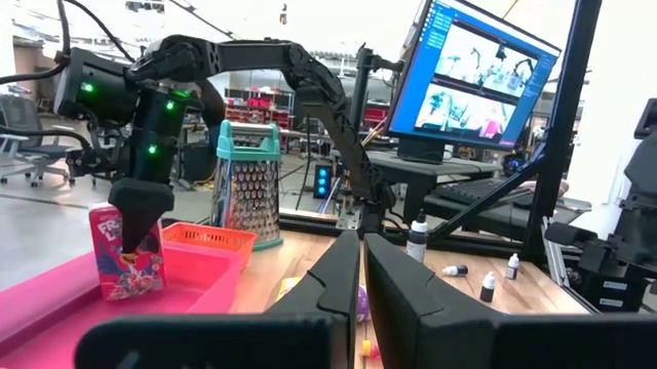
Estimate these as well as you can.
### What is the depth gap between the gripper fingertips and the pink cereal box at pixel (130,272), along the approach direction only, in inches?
About 10.4 in along the axis.

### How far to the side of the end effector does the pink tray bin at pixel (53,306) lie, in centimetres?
Just about 32.3 cm to the left.

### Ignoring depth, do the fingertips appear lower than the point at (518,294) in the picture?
No.

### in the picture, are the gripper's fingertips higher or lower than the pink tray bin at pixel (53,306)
The gripper's fingertips are higher in the picture.

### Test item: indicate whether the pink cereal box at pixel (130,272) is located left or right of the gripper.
Left for the pink cereal box at pixel (130,272).

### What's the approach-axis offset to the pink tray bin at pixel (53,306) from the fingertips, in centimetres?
Looks like 20.5 cm.

